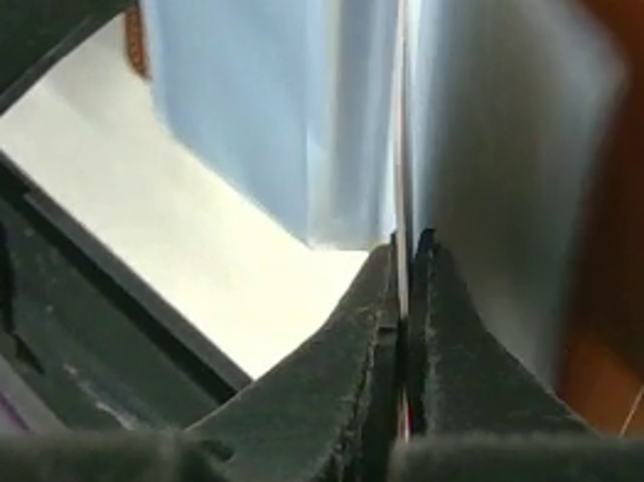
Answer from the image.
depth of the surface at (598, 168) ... 134mm.
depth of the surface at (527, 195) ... 143mm.
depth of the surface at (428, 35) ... 147mm.
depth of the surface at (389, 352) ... 103mm.
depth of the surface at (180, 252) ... 292mm.
